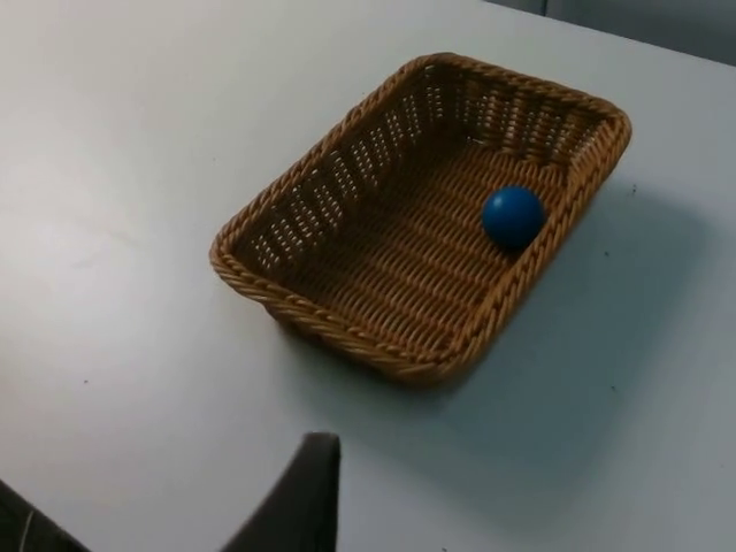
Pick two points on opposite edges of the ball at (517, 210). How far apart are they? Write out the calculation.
Real size ≈ 4.5 cm
Opposite edges: (491, 241), (533, 192)
Size in pixels = sqrt((533 - 491)^2 + (241 - 192)^2) = 65 px
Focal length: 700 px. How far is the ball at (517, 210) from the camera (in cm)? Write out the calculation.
Depth = focal length * real size / size in pixels = 700 * 4.5 / 65 = 48.5 cm
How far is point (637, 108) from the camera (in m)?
0.647
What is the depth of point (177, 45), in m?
0.733
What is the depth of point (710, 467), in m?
0.413
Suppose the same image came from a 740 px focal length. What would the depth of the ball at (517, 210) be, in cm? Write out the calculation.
Depth = focal length * real size / size in pixels = 740 * 4.5 / 65 = 51.2 cm
